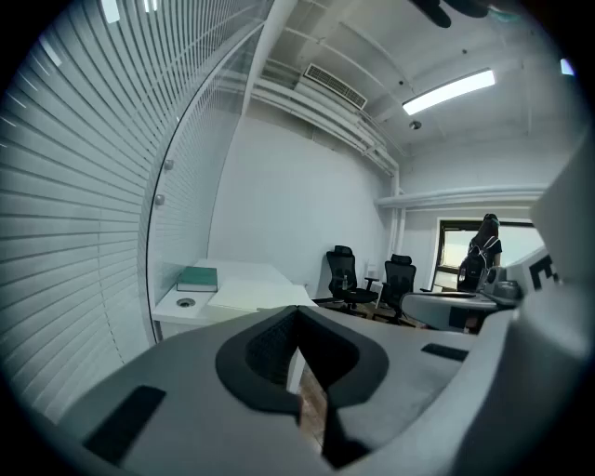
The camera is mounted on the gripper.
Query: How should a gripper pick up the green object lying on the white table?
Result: Grip it firmly by opposite edges and keep it level while lifting.
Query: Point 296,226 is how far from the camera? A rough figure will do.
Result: About 6 ft.
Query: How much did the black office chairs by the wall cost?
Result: The photo doesn't show what the chairs cost, so I can't tell.
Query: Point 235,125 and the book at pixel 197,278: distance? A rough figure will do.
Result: About 5 ft.
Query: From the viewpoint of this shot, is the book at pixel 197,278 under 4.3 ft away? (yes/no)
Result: Yes.
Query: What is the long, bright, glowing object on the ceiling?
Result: A ceiling light.
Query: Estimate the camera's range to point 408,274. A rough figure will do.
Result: About 6 ft.
